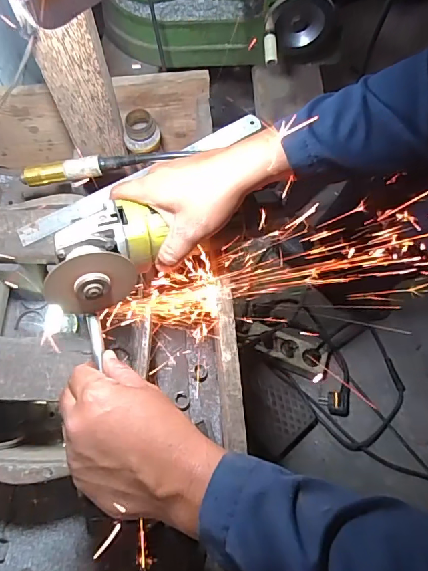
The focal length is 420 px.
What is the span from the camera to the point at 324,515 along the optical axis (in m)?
0.28

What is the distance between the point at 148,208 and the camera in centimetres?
39.8

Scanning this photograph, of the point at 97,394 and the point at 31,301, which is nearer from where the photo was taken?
the point at 97,394

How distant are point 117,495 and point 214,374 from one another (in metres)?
0.28

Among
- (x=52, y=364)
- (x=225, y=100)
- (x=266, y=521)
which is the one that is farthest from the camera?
(x=225, y=100)

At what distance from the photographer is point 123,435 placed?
304 mm

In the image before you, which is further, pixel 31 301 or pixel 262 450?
pixel 262 450

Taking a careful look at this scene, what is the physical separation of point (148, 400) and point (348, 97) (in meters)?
0.30

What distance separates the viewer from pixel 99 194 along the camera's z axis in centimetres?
49.3

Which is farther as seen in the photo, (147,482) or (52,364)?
(52,364)

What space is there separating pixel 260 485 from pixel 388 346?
2.370 feet

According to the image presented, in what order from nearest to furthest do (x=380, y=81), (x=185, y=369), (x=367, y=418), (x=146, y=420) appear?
(x=146, y=420), (x=380, y=81), (x=185, y=369), (x=367, y=418)

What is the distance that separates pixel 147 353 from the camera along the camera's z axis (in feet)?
1.57

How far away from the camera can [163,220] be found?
398 mm

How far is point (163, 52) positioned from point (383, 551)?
2.504 feet

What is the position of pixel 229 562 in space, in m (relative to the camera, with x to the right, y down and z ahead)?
(0.007, 0.169, 0.282)

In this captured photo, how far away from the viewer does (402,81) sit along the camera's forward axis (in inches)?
14.22

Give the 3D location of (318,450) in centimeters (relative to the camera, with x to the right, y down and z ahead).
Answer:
(19.0, 30.3, 84.8)

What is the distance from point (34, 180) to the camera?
534mm

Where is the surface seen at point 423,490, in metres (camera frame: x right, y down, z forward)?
(0.372, 0.362, 0.833)

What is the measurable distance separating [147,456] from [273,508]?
88 mm

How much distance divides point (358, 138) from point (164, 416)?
0.907 feet

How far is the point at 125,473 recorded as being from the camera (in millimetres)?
304
